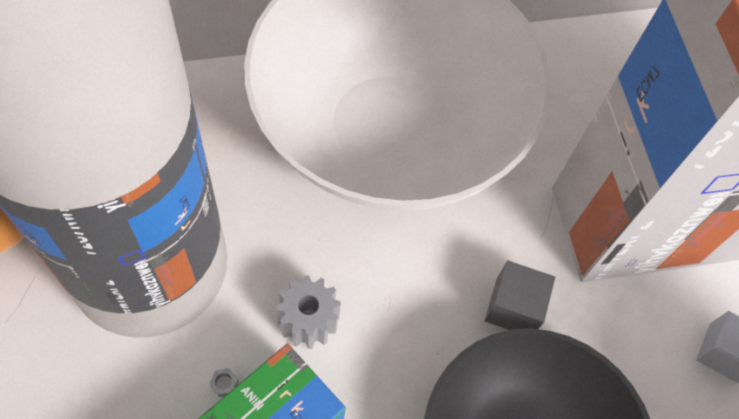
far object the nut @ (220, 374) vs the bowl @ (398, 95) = bowl
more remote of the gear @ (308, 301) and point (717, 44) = gear @ (308, 301)
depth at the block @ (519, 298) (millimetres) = 419
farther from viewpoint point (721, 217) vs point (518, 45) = point (518, 45)
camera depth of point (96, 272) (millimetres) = 339
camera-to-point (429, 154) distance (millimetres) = 482
